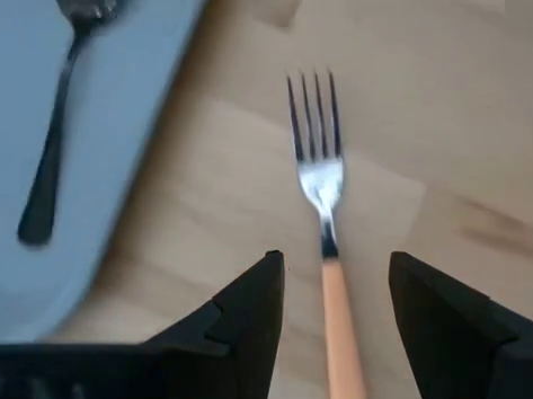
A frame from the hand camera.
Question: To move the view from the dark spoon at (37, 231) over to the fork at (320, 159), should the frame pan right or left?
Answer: right

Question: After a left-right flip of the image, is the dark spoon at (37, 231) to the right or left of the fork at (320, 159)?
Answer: right

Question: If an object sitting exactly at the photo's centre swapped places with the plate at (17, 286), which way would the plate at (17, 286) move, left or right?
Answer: right

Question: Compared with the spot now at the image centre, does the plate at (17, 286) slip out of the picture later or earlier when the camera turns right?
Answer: earlier

